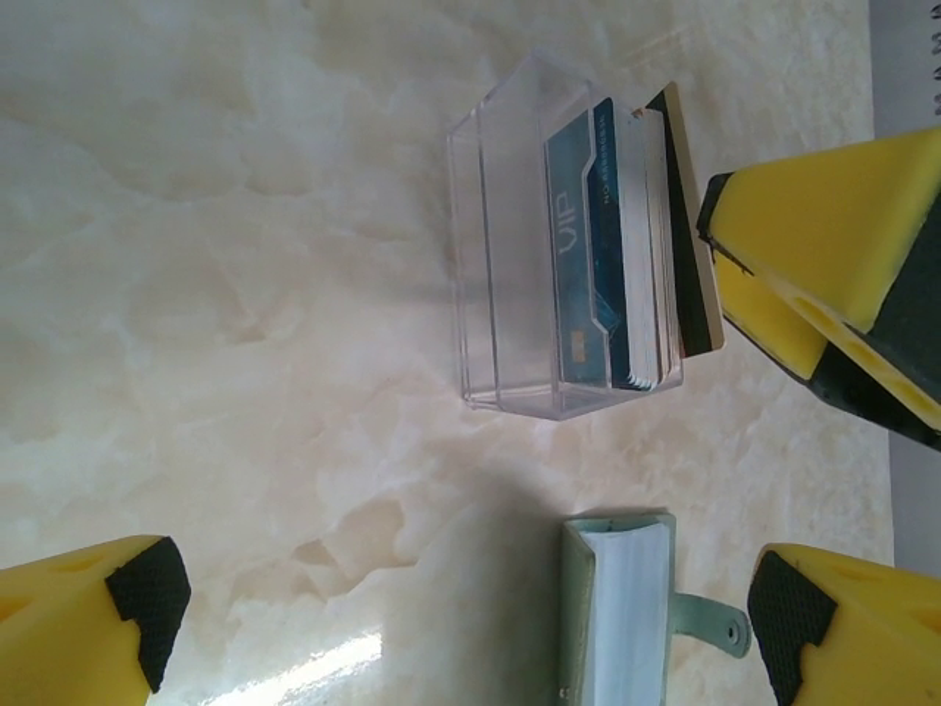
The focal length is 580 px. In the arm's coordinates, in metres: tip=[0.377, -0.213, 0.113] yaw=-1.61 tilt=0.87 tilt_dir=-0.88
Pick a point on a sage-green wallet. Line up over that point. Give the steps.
Sage-green wallet: at (619, 559)
Spot straight below the gripper: (242, 496)
Gap right in the picture ≈ 0.165 m
Gap up in the picture ≈ -0.043 m
Picture right, in the arm's axes = (cos(yaw), sin(yaw)) = (cos(-1.61), sin(-1.61)) = (-0.039, -0.999)
Picture up, in the arm's axes = (-sin(yaw), cos(yaw)) = (0.999, -0.039)
Move = gap right × picture right + gap up × picture up = 0.165 × (-0.039, -0.999) + (-0.043) × (0.999, -0.039) = (-0.049, -0.163) m
Goal = tip + move = (0.377, -0.213) + (-0.049, -0.163) = (0.328, -0.376) m
Length of the move = √((-0.049)² + (-0.163)²) = 0.170 m
Already lined up (within 0.02 m)? 0.170 ≥ 0.02, so no
